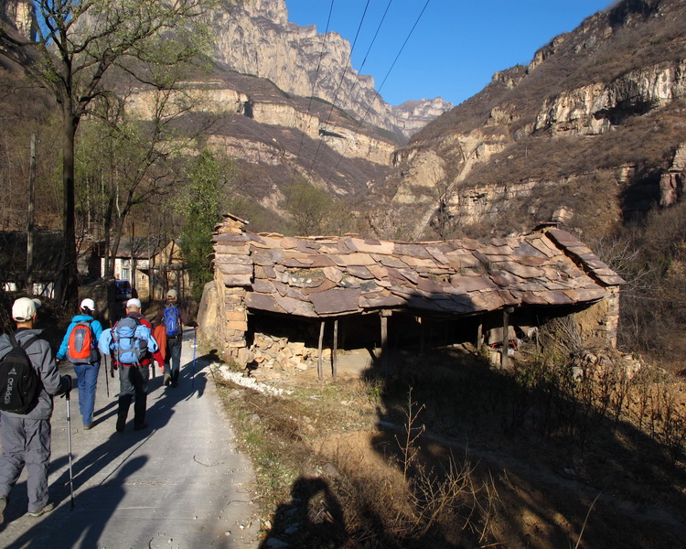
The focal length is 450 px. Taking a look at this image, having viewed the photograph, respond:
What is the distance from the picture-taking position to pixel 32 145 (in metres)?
13.0

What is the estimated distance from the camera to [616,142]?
4541 centimetres

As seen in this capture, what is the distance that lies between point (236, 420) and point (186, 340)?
7.74 m

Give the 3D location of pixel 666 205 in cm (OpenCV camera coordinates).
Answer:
(2342, -500, 3281)

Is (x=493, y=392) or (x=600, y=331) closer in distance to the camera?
(x=493, y=392)

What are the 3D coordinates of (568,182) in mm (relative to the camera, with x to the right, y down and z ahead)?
(21572, -8795, 43344)

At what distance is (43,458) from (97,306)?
1482cm

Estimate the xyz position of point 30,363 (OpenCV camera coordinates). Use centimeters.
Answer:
(-269, 77, 391)

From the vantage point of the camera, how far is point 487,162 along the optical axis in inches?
2295

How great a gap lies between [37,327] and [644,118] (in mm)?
54578

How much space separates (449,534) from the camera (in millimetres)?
4566

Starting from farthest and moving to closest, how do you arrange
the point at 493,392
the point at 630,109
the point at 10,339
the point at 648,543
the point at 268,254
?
the point at 630,109 → the point at 268,254 → the point at 493,392 → the point at 648,543 → the point at 10,339

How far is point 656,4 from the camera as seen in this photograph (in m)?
58.1

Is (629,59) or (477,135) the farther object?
(477,135)

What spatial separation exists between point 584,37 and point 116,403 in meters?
83.1

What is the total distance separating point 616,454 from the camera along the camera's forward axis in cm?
698

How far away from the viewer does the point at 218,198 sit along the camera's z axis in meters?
24.0

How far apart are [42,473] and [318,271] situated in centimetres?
758

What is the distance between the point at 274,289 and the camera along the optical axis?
403 inches

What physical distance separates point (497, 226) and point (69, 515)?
4341 centimetres

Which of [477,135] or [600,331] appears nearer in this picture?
[600,331]

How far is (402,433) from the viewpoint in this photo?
7.37 meters

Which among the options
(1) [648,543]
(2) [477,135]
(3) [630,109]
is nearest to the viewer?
(1) [648,543]
